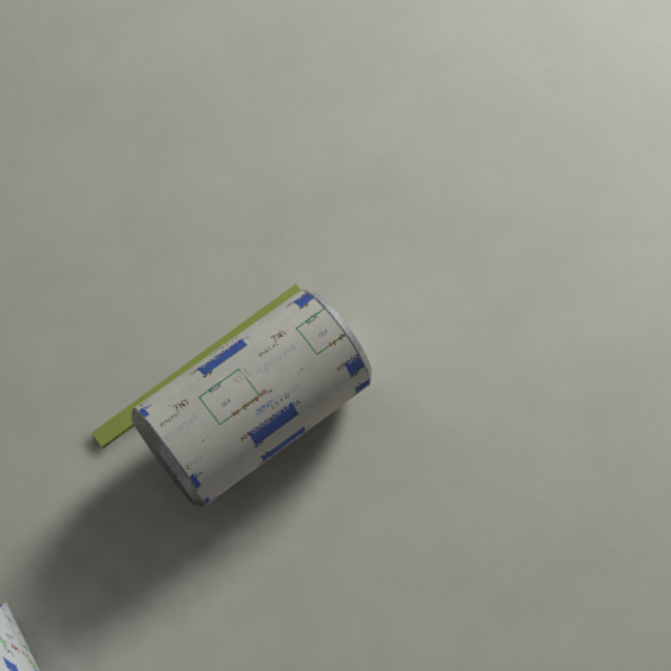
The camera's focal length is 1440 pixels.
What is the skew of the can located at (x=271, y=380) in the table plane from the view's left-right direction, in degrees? 37
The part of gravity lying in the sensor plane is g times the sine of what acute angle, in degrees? 23
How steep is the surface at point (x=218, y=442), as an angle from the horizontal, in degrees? 37
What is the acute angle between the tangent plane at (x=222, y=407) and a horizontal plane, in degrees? 12
